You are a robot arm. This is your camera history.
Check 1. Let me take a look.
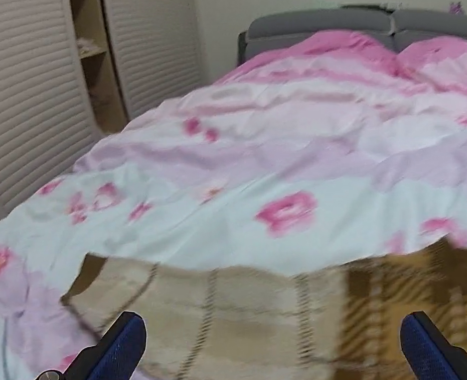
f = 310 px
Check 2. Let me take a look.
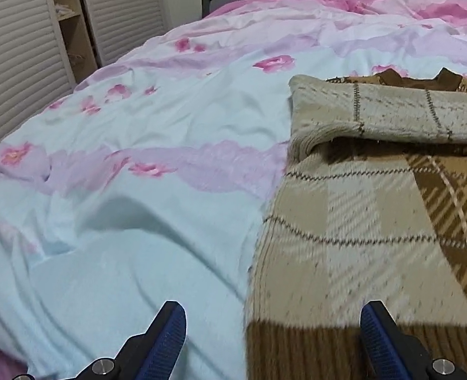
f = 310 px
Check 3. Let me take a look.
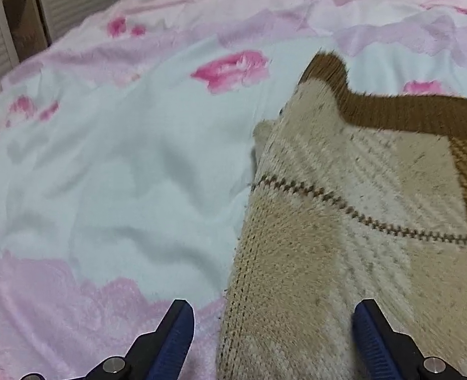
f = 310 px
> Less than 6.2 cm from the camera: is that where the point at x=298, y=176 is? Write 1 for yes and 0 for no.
0
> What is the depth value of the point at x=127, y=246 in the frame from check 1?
40.5 cm
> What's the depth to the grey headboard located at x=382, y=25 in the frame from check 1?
146.8 cm
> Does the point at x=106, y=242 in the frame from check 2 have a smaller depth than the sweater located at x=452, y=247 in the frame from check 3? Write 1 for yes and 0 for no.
0
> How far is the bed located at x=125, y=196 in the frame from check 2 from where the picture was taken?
23.9 cm
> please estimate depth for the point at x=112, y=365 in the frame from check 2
7.3 cm
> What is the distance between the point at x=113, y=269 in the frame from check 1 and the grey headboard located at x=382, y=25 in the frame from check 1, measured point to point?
183.3 cm
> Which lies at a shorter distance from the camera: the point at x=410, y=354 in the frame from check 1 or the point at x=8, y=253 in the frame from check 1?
the point at x=410, y=354 in the frame from check 1
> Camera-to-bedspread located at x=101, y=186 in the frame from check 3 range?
22.4 cm
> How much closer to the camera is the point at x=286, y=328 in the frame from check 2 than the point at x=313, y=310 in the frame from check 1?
12.4 cm
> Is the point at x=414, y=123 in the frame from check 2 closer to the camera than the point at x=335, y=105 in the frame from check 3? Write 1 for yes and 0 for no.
0
